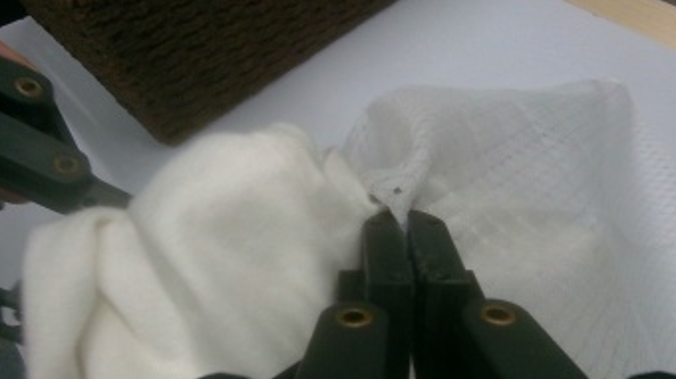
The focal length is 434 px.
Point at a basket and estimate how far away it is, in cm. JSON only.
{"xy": [219, 38], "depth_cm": 28.8}
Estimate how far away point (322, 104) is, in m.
0.33
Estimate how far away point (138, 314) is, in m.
0.09
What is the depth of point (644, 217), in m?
0.25
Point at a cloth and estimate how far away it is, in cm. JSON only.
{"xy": [209, 246], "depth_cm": 10.4}
